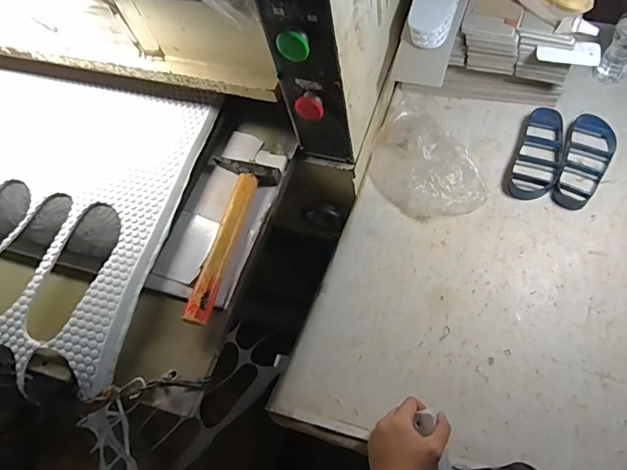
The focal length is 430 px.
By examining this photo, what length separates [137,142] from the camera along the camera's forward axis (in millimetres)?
771

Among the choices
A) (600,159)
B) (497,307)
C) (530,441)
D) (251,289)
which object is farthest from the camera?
(251,289)

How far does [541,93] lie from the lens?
820 mm

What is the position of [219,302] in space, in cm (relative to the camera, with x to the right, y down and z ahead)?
(-13.1, 9.8, 63.9)

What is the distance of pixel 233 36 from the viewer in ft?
2.057

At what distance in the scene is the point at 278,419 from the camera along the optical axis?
66.8 centimetres

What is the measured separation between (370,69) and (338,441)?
22.98 inches

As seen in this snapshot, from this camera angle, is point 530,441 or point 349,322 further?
point 349,322

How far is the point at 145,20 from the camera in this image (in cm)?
65.4

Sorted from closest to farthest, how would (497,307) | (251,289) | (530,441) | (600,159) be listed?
(530,441)
(497,307)
(600,159)
(251,289)

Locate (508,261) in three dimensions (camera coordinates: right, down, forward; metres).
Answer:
(0.338, 0.047, 0.705)

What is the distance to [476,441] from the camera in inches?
23.46

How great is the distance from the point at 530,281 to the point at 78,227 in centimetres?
72.7

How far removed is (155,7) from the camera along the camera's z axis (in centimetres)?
62.7

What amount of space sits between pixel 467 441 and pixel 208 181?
0.570 m

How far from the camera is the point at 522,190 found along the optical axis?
0.748 metres

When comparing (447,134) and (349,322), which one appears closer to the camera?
(349,322)

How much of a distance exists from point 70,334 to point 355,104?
520 millimetres

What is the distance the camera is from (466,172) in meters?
0.770

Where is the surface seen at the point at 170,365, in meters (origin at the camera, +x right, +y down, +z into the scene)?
(-0.195, 0.182, 0.628)

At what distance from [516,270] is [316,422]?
1.338 feet

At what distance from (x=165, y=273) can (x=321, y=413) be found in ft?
1.032
